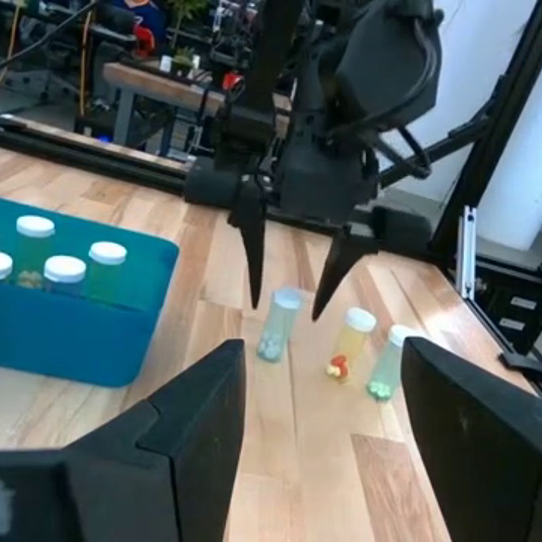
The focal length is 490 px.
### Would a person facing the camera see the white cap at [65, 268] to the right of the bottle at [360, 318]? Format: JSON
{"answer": "yes"}

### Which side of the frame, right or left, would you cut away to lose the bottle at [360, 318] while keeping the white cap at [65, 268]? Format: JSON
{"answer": "right"}

